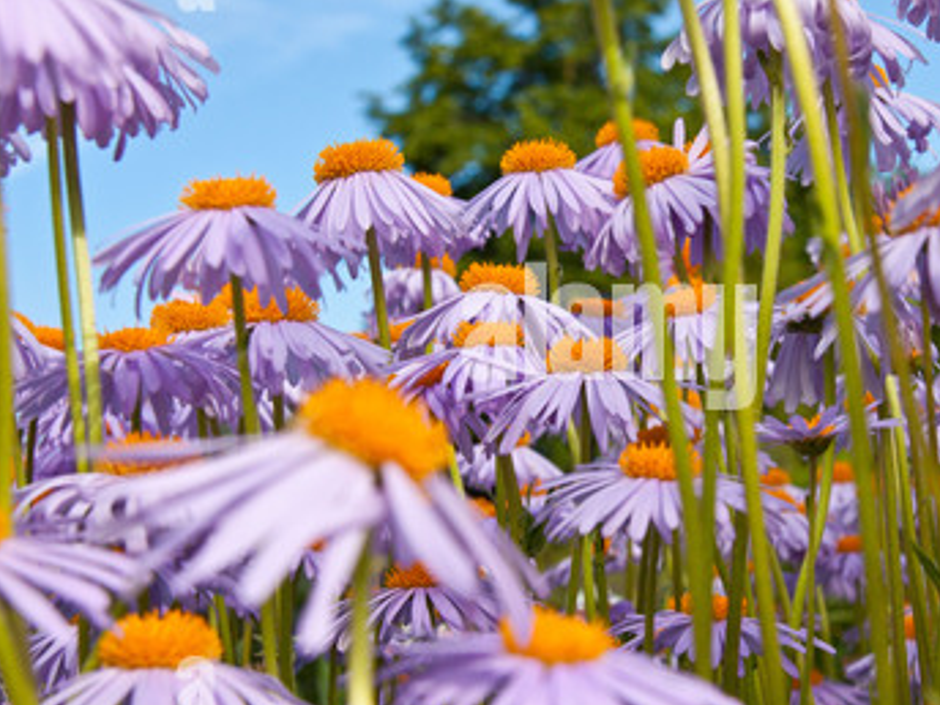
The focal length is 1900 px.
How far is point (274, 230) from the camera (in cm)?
32.5
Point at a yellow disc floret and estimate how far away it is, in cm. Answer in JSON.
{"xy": [375, 427], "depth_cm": 20.7}
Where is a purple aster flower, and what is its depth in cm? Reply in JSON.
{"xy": [329, 506], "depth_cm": 19.6}
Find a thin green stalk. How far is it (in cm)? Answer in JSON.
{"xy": [66, 296], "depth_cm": 29.0}
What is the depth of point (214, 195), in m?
0.34
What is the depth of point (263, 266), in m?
0.31
